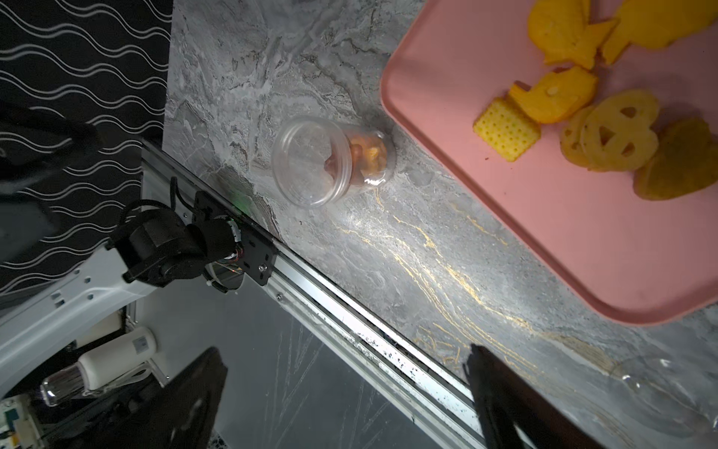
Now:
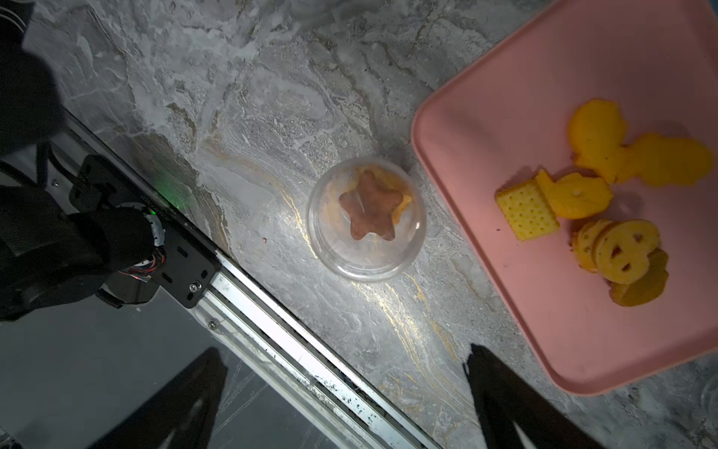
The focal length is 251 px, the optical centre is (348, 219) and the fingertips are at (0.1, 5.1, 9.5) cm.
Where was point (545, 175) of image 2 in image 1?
[516, 88]
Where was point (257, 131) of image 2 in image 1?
[280, 142]
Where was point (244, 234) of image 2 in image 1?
[287, 221]
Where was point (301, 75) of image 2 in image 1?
[299, 89]
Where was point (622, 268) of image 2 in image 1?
[621, 152]
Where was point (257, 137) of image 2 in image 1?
[281, 146]
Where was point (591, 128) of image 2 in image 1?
[545, 21]
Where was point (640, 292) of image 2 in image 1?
[675, 177]
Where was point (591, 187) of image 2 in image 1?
[567, 80]
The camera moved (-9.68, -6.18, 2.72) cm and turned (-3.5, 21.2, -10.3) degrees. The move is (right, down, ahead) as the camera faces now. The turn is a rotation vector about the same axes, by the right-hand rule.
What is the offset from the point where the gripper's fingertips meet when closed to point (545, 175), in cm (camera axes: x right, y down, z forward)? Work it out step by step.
Same point in image 1: (516, 88)
Lens distortion: small
With the camera's turn undone = (516, 88) rotated by (3.5, -21.2, 10.3) degrees = (425, 112)
Disparity in x = 425 - 545 = -120 px
Pixels from centre = 425 - 348 = 77 px
Depth = (focal length × move right - pixels from centre × move ahead) / disparity = (251 × (-9.68) - 77 × 2.72) / (-120) = (-2429.68 - 209.44) / (-120) = -2639.12 / (-120) = 22.0 cm
Right of the camera ≈ 17.3 cm
Down from the camera ≈ -3.6 cm
Offset = (right, down, depth) - fingertips = (17.3, -3.6, 22.0) - (0.1, 5.1, 9.5) = (17.2, -8.7, 12.5) cm
If I closed now, would that point be between the fingertips? no
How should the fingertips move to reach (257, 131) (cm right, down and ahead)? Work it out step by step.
Same point in image 1: (280, 142)
Lens distortion: small
With the camera's turn undone = (280, 142) rotated by (3.5, -21.2, 10.3) degrees = (182, 86)
Disparity in x = 182 - 257 = -75 px
Pixels from centre = 182 - 348 = -166 px
Depth = (focal length × move right - pixels from centre × move ahead) / disparity = (251 × (-9.68) - (-166) × 2.72) / (-75) = (-2429.68 - (-451.52)) / (-75) = -1978.16 / (-75) = 26.4 cm
Right of the camera ≈ -9.5 cm
Down from the camera ≈ -8.6 cm
Offset = (right, down, depth) - fingertips = (-9.5, -8.6, 26.4) - (0.1, 5.1, 9.5) = (-9.6, -13.7, 16.9) cm
If I closed now, would that point be between the fingertips? no
